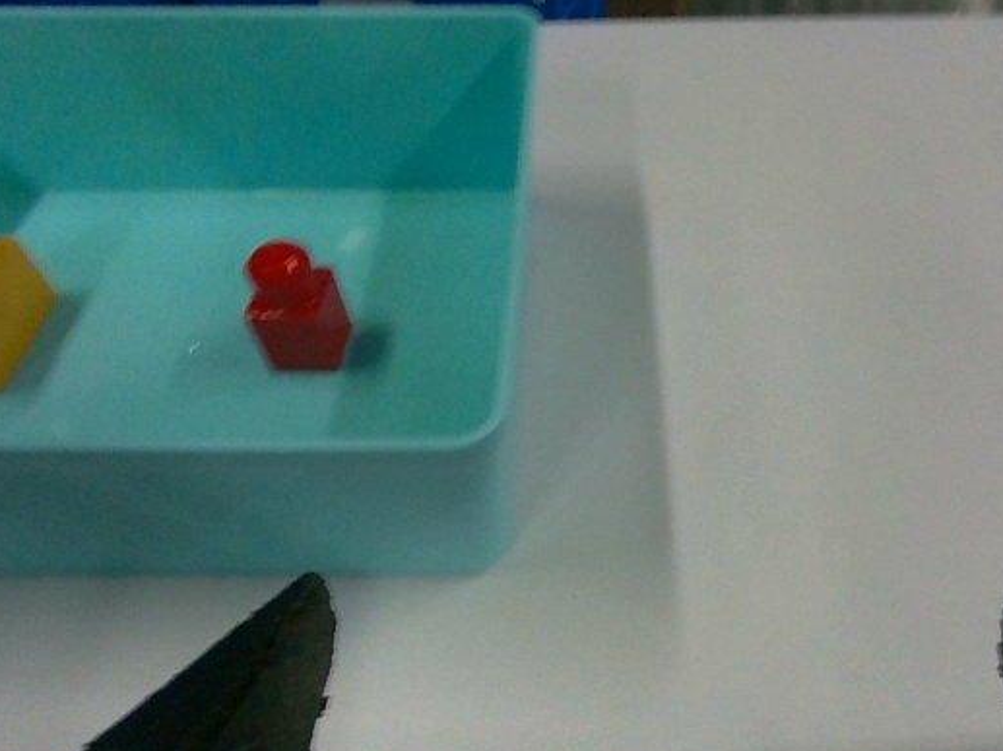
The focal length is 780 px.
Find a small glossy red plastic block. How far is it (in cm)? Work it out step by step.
Position in the image: (295, 311)
Edge pixels: (298, 245), (298, 369)
Size in the image = 369 − 245 = 124 px
True size ≈ 5.3 cm
Distance = focal length × true size ÷ size in the image = 780 × 5.3 ÷ 124 = 33.3 cm
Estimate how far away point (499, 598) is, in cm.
28.0
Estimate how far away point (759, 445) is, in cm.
31.6
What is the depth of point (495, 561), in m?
0.284
